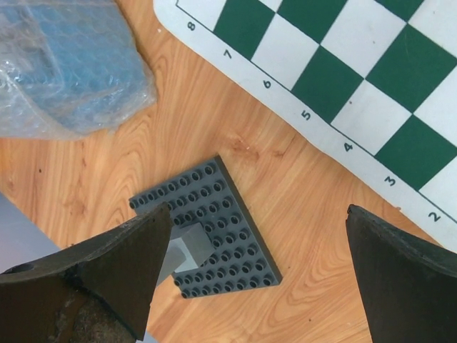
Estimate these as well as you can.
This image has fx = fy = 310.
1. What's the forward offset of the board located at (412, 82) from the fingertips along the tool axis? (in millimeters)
around 80 mm
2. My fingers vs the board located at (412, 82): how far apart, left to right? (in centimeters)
right by 9 cm
